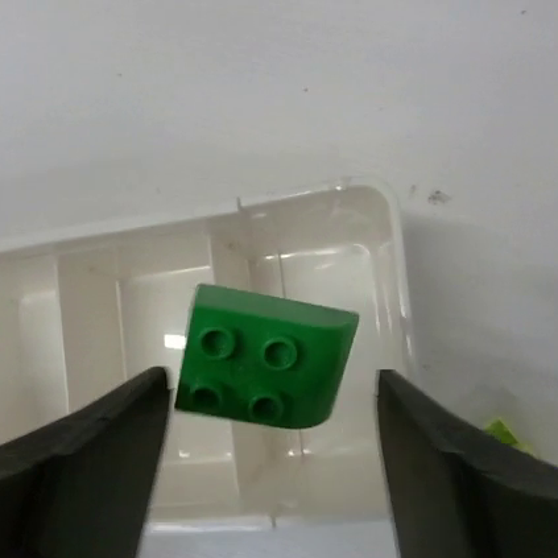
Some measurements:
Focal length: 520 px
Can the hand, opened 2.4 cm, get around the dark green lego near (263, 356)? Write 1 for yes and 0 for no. 0
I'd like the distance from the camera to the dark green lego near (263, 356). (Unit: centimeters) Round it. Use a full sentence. In this image, the depth of the dark green lego near (263, 356) is roughly 13 cm.
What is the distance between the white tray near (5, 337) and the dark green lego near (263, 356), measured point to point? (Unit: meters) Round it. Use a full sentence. A string stretched from the white tray near (5, 337) to the dark green lego near (263, 356) would measure 0.28 m.
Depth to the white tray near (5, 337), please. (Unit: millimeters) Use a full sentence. Seen from the camera, the white tray near (5, 337) lies at a depth of 336 mm.
